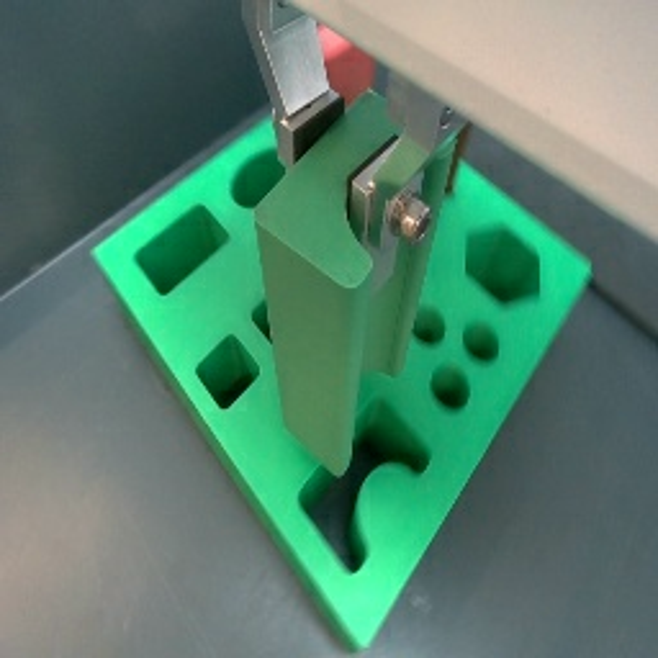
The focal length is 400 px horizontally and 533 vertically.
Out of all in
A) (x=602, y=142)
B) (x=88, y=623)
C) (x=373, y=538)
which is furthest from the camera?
(x=88, y=623)

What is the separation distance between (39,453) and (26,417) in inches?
0.91

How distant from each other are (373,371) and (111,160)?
251mm

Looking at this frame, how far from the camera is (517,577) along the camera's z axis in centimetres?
22.9

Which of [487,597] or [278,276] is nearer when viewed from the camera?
[278,276]

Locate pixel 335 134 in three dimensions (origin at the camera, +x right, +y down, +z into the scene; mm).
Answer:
(5, -47, 130)

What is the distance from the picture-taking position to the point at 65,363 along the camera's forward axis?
10.68 inches

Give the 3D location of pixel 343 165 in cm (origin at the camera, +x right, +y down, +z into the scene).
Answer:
(0.7, -3.8, 12.4)

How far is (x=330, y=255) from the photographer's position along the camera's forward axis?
110 mm

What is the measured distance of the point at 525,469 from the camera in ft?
0.84

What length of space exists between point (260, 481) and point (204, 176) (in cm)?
17.1

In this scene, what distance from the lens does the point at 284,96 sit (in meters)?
0.13

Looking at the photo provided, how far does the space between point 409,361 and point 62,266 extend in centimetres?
26.5

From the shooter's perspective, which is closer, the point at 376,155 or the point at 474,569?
the point at 376,155

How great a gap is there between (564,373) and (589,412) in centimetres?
2.5

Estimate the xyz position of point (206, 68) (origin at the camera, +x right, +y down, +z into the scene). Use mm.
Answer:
(-99, -169, 343)

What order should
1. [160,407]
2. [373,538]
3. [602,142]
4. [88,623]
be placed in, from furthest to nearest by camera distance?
[160,407] → [88,623] → [373,538] → [602,142]

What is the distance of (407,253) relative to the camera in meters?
0.15

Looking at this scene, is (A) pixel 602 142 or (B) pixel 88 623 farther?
(B) pixel 88 623

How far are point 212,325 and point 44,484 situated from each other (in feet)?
0.41

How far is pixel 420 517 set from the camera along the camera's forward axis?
19.2 cm

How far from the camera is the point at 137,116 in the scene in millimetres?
318

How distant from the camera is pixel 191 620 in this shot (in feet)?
0.70
